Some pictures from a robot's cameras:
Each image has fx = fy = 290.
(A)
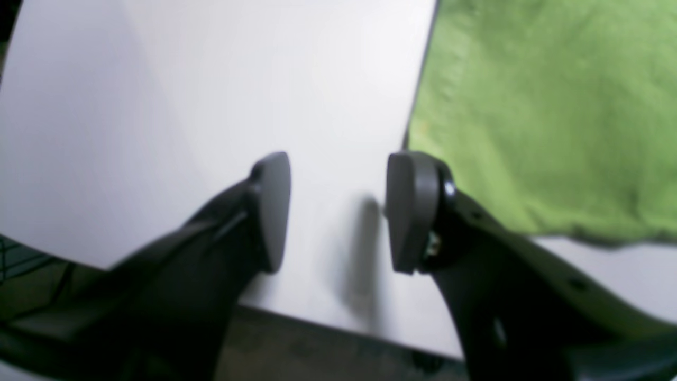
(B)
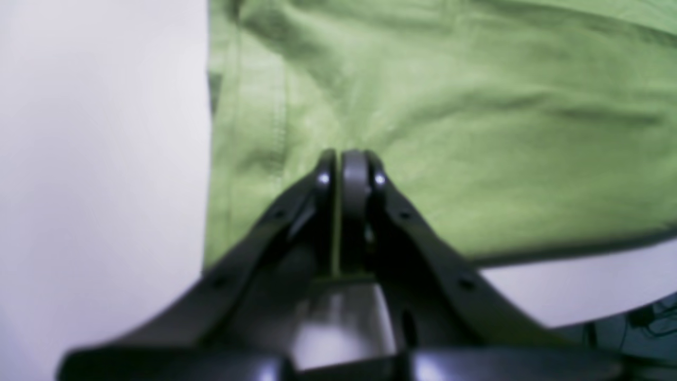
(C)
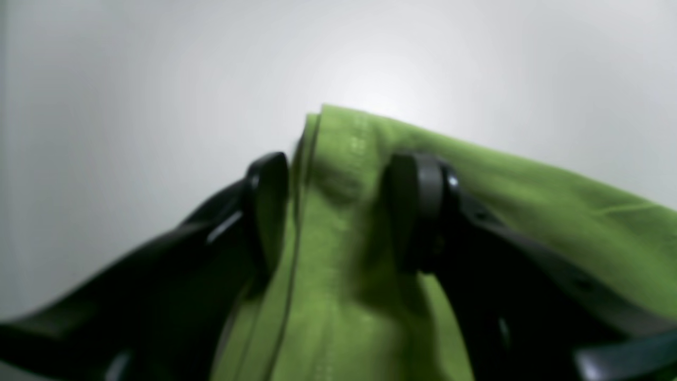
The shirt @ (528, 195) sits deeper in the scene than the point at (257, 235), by 4.0 centimetres.
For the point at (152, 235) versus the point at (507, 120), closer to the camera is the point at (152, 235).
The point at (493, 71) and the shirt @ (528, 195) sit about 8.2 centimetres from each other.
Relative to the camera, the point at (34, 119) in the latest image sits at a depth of 13.1 centimetres.
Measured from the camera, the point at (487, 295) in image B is 6.0 centimetres away.
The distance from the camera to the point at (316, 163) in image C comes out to 11.9 centimetres.
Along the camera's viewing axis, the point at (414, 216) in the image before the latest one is 8.6 centimetres out.
